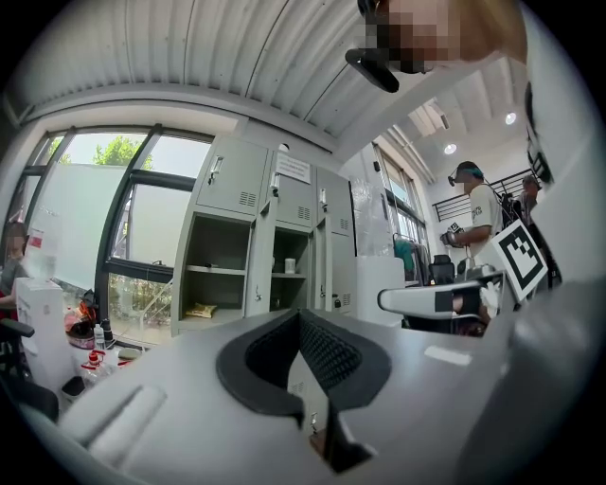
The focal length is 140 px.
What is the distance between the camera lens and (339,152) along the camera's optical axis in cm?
172.4

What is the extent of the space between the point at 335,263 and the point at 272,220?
0.51 meters

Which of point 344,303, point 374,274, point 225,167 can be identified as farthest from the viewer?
point 374,274

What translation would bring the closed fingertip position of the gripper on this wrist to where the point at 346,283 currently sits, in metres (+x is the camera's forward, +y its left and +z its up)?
(0.669, -0.245, -0.191)

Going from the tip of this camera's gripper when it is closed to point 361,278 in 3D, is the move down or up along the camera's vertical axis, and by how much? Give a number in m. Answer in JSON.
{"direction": "down", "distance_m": 0.186}

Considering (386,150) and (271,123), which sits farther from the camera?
(386,150)

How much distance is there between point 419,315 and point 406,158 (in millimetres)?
5972

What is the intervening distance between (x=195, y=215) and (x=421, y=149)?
613.6 cm

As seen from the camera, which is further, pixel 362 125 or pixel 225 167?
pixel 362 125

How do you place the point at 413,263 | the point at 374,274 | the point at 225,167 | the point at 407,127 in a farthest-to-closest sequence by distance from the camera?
the point at 407,127
the point at 413,263
the point at 374,274
the point at 225,167

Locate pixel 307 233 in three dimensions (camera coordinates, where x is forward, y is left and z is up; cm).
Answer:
(72.1, -2.8, 3.9)

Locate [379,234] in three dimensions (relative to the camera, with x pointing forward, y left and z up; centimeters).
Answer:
(107.8, -63.0, 5.5)

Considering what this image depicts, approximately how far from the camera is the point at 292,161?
76.3 cm

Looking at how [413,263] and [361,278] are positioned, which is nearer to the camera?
[361,278]

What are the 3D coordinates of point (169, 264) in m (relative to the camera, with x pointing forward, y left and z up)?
(0.982, 1.155, -0.208)

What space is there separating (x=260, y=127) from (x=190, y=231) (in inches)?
56.98

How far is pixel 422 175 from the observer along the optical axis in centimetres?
450.0

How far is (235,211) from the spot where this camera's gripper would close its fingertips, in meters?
0.56

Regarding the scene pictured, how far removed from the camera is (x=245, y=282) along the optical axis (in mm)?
519

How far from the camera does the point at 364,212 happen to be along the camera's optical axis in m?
1.02

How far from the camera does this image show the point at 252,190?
0.61 meters

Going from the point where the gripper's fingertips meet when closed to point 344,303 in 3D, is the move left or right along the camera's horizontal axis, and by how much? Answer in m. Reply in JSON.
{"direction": "right", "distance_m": 0.229}

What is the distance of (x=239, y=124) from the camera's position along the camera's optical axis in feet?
3.71

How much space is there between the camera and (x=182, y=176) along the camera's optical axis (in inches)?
42.29

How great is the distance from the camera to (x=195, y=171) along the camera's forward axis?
1.18m

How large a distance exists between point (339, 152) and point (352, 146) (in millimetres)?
192

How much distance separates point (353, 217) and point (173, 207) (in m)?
1.57
